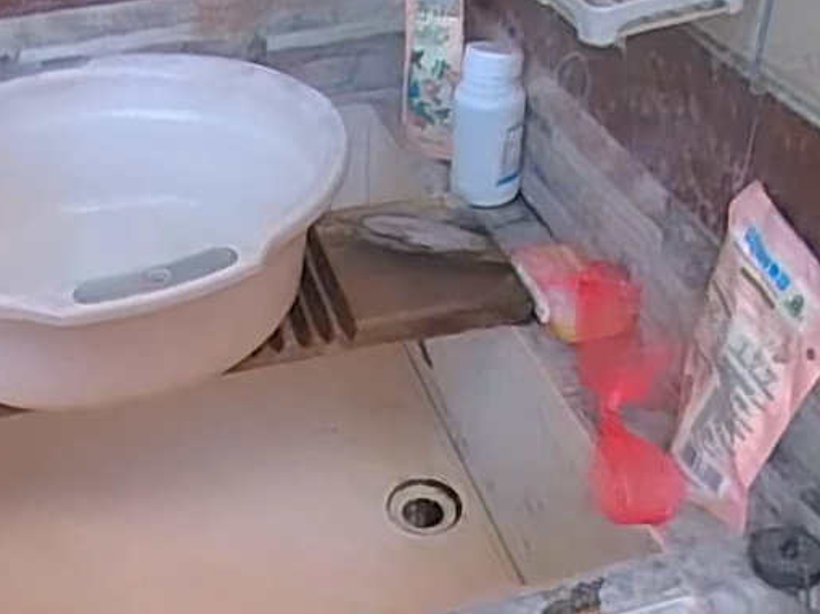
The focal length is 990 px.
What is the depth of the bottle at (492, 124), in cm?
76.2
